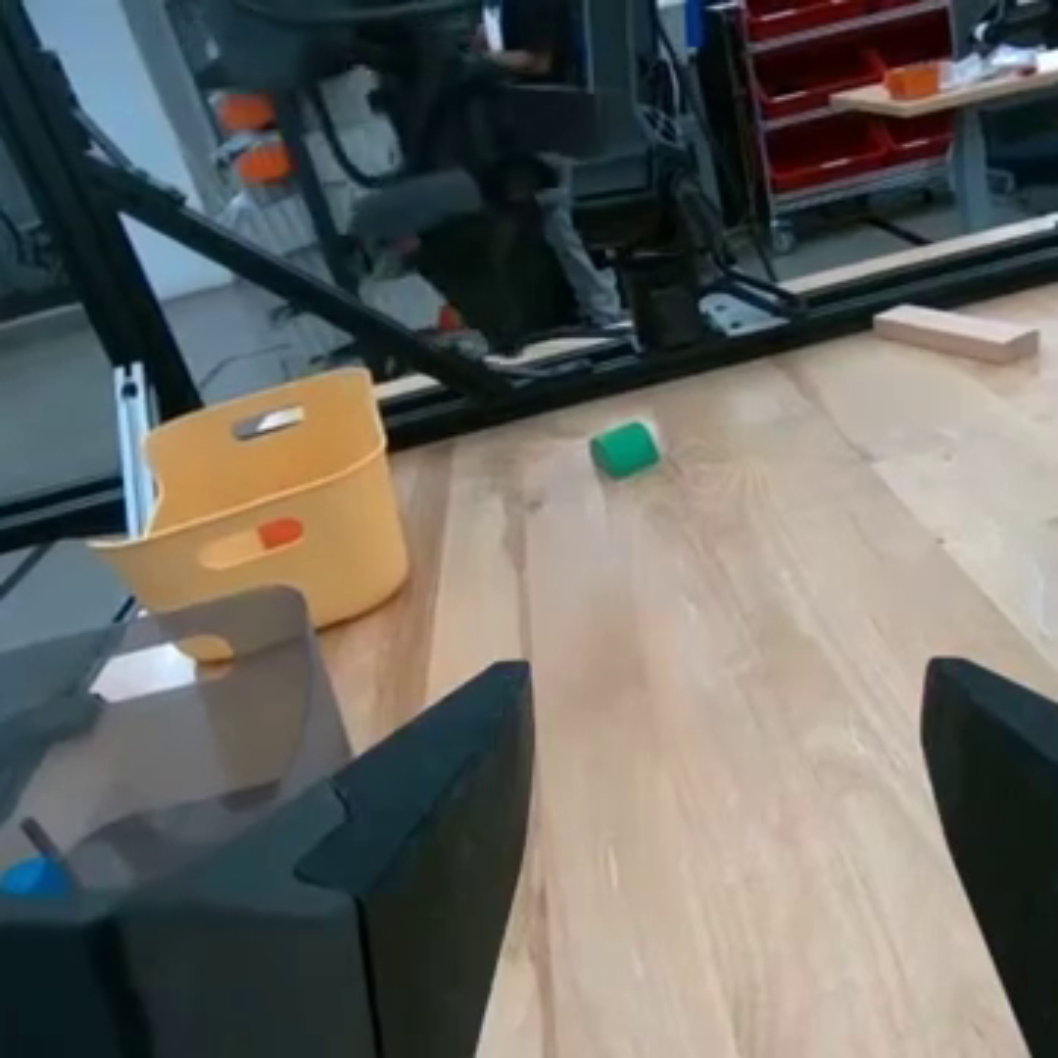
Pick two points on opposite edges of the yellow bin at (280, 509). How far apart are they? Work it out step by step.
True span ~ 13.1 cm
Edge pixels: (104, 555), (392, 483)
Apparent span = sqrt((392 - 104)**2 + (555 - 483)**2) = 297 px
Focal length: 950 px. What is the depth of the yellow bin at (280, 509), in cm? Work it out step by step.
Depth = focal length * true span / apparent span = 950 * 13.1 / 297 = 41.9 cm
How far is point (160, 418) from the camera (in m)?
0.643
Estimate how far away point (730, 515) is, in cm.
48.3
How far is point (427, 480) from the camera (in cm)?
62.2
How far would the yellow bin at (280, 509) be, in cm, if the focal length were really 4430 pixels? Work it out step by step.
Depth = focal length * true span / apparent span = 4430 * 13.1 / 297 = 195.4 cm
